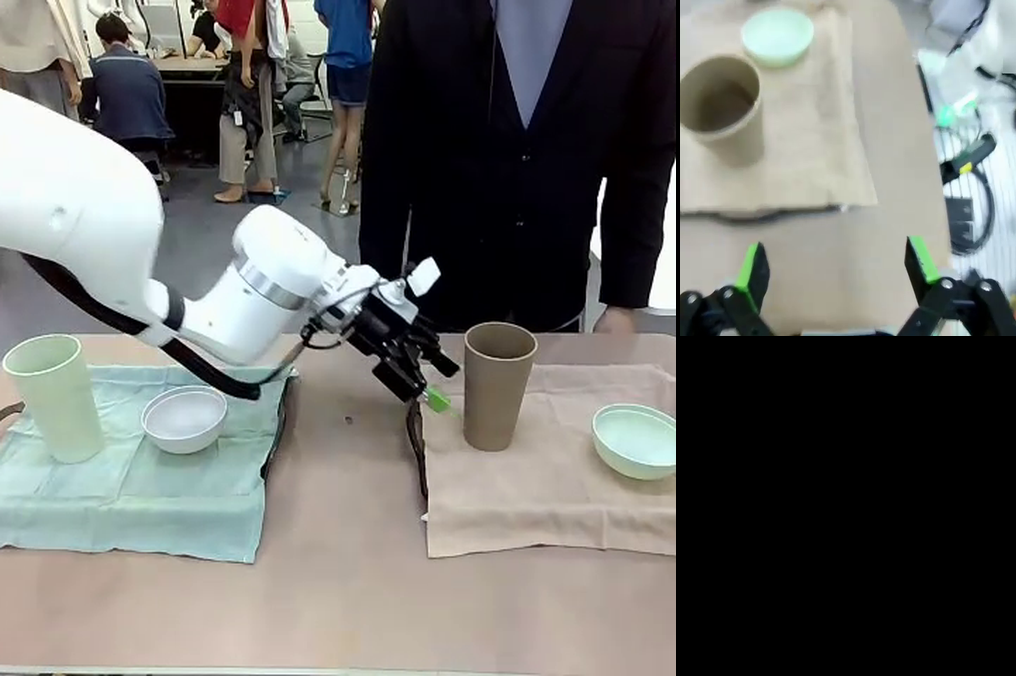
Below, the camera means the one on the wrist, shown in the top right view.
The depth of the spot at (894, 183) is 394 millimeters.
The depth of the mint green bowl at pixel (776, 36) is 367 millimeters.
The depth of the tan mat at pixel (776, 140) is 364 millimeters.
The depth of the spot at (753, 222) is 331 millimeters.
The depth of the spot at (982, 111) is 622 millimeters.
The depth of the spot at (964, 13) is 1564 millimeters.
